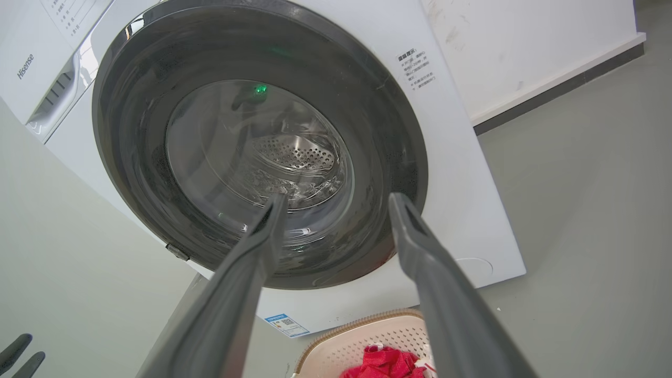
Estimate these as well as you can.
Query: At which pixel can you see the washing machine, and how far away, in m?
Result: (457, 172), 0.383 m
Query: depth check: the point at (478, 246) beyond the point at (143, 162)? Answer yes or no.
Result: Yes
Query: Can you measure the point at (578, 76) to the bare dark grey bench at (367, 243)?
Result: No bare dark grey bench in view
